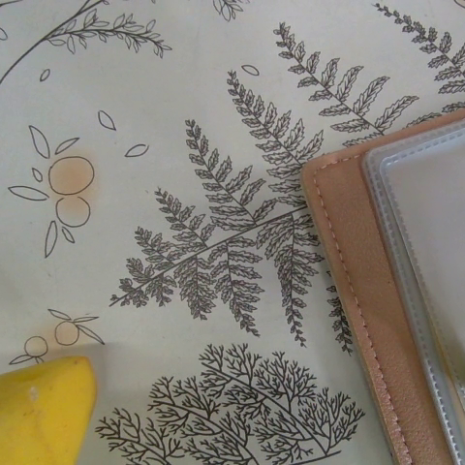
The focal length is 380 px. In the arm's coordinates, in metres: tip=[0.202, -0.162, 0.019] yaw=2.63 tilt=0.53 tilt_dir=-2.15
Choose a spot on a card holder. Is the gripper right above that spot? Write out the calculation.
Card holder: at (447, 268)
Spot straight below the gripper: (280, 362)
Offset right in the image ≈ 0.046 m
Offset up in the image ≈ 0.025 m
Image right, in the arm's axes = (cos(yaw), sin(yaw)) = (cos(2.63), sin(2.63)) = (-0.872, 0.490)
Image up, in the arm's axes = (-sin(yaw), cos(yaw)) = (-0.490, -0.872)
Move = offset right * image right + offset up * image up = 0.046 * (-0.872, 0.490) + 0.025 * (-0.490, -0.872) = (-0.052, 0.001) m
New position = tip + move = (0.202, -0.162) + (-0.052, 0.001) = (0.150, -0.161) m
Distance to move = sqrt((-0.052)^2 + 0.001^2) = 0.052 m
Lined up (within 0.02 m)? 0.052 >= 0.02, so no
